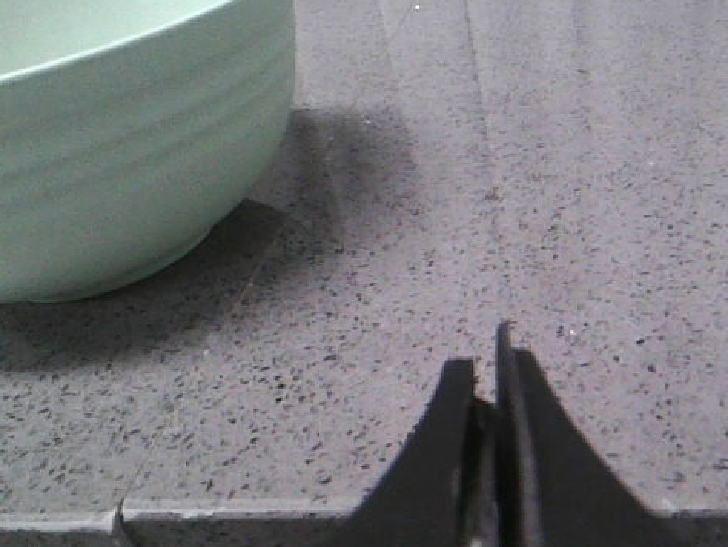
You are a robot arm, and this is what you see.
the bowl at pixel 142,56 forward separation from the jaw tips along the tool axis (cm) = 10.8
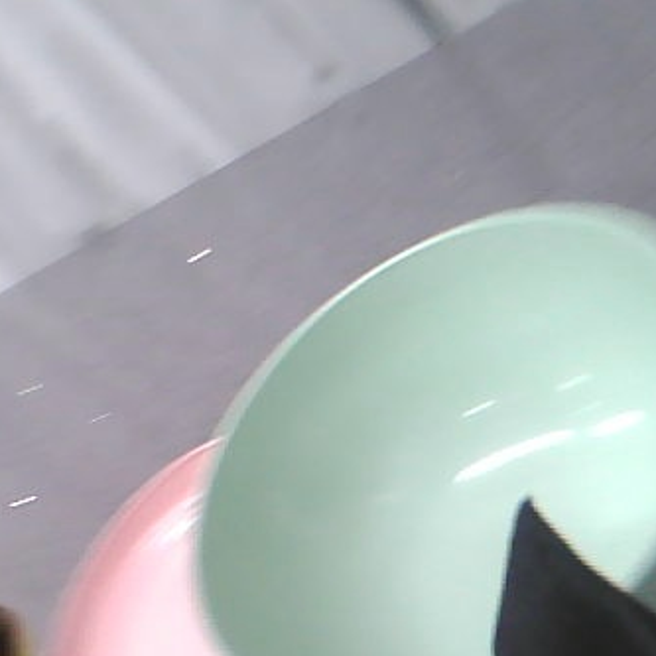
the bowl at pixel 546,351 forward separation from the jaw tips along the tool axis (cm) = 25.9
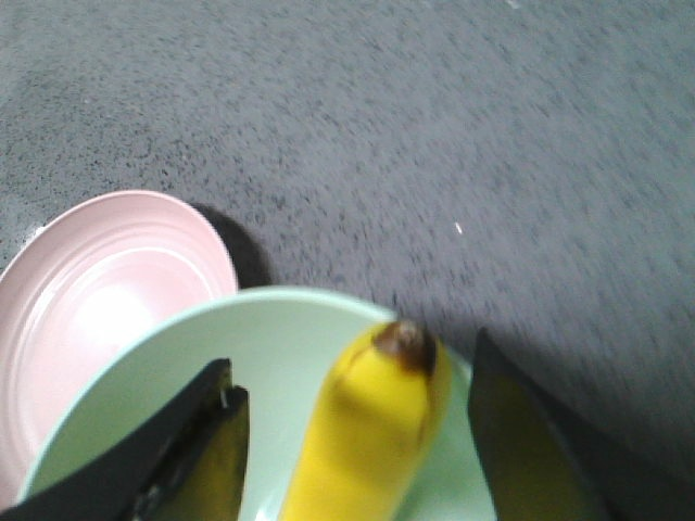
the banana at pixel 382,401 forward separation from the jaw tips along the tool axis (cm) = 2.0
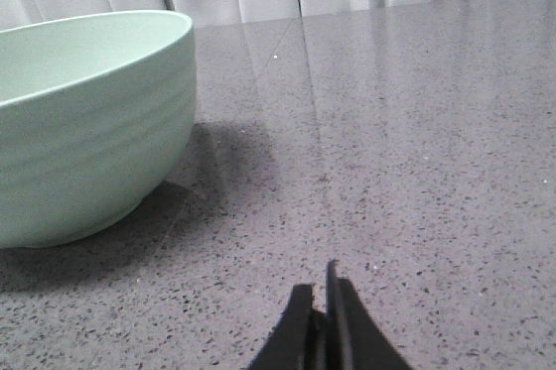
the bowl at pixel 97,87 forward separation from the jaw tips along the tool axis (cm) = 10.8
